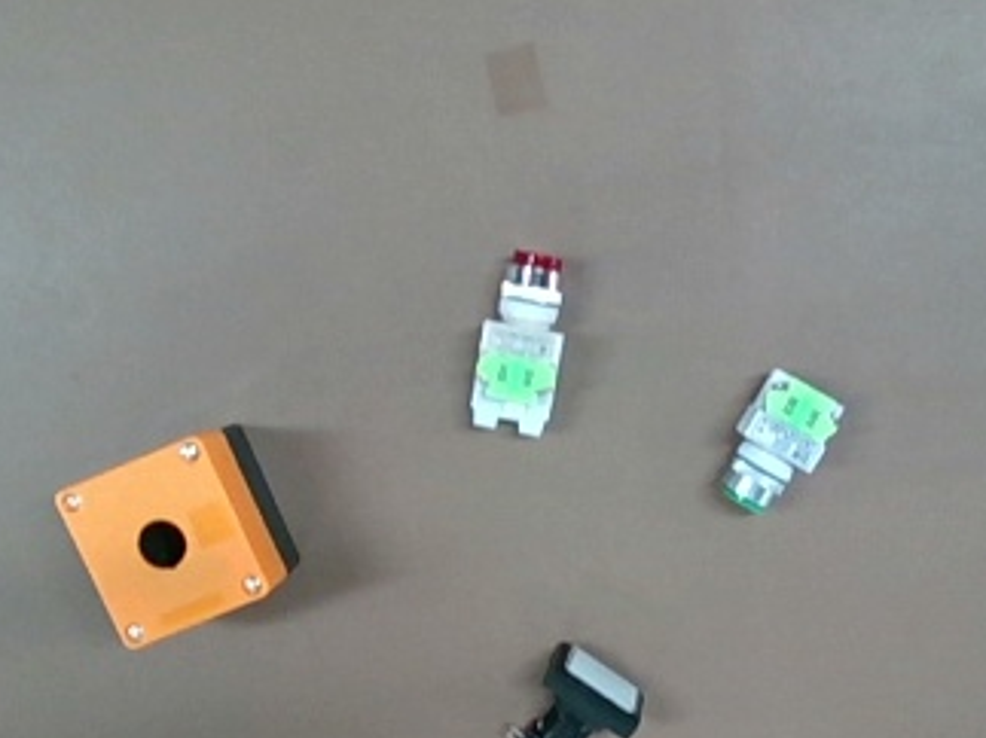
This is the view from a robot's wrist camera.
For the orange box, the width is 3in.
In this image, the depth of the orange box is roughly 21in.
